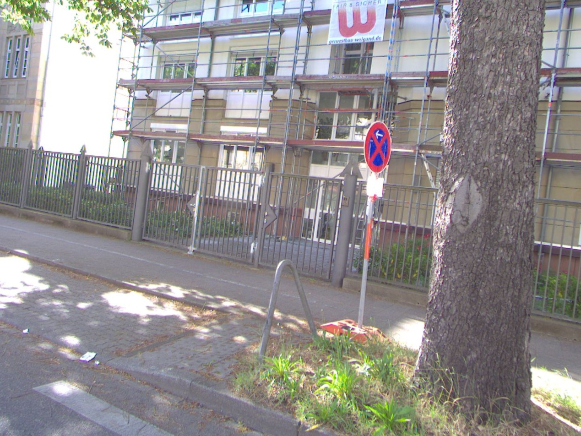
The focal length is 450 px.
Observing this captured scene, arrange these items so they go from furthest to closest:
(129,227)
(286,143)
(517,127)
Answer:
(286,143)
(129,227)
(517,127)

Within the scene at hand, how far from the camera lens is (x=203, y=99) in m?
17.8

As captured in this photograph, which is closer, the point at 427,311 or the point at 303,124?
the point at 427,311

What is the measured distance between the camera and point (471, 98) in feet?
10.7

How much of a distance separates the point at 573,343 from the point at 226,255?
701cm

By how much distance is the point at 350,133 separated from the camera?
50.6ft

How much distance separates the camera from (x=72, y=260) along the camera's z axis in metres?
8.05

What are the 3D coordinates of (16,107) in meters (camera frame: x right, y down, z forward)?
(-14.74, -5.71, 24.04)

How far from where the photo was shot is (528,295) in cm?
326

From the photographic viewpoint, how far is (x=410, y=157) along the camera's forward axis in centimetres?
1378

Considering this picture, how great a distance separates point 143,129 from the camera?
61.7 feet

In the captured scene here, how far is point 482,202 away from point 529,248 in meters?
0.46

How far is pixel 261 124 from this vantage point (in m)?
15.1

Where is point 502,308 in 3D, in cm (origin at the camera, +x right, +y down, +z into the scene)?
(146, 60, 315)

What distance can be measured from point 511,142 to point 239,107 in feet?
49.0

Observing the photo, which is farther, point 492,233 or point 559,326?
point 559,326

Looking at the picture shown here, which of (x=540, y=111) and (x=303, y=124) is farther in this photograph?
(x=303, y=124)

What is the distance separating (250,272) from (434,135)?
7.54 meters

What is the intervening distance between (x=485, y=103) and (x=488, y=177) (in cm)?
51

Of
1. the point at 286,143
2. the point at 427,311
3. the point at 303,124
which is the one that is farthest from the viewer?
the point at 303,124

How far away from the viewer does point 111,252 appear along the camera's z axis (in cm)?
935

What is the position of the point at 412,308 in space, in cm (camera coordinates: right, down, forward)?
(202, 144, 753)

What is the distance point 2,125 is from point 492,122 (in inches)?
1097
